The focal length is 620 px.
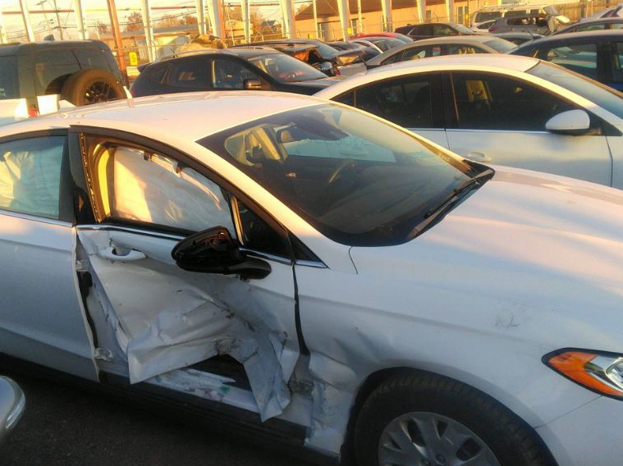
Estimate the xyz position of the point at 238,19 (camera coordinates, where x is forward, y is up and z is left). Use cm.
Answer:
(4774, 1616, 555)

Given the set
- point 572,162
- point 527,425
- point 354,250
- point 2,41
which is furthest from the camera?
point 2,41

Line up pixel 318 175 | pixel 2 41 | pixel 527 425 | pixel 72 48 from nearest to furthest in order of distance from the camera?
pixel 527 425
pixel 318 175
pixel 72 48
pixel 2 41

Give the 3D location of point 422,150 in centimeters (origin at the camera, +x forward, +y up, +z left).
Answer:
(334, 43, -58)

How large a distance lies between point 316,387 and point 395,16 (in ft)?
181

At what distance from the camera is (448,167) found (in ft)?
10.5

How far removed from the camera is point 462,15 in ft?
139

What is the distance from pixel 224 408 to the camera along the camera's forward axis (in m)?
2.56

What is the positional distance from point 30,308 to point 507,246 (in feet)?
7.29

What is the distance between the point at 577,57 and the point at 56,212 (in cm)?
601

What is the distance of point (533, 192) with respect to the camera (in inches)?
114

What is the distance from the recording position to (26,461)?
115 inches

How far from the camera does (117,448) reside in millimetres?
2946

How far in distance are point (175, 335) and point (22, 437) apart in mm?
1106

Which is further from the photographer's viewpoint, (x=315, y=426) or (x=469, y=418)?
(x=315, y=426)

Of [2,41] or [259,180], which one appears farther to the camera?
[2,41]

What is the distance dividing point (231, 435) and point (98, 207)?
1.19m

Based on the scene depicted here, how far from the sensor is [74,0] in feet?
90.8

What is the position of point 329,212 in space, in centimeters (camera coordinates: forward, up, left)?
(254, 8, -7)

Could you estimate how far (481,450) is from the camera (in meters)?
2.00

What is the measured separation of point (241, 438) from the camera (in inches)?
99.2

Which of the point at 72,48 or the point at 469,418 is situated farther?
the point at 72,48

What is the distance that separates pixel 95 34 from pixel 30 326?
1350 inches
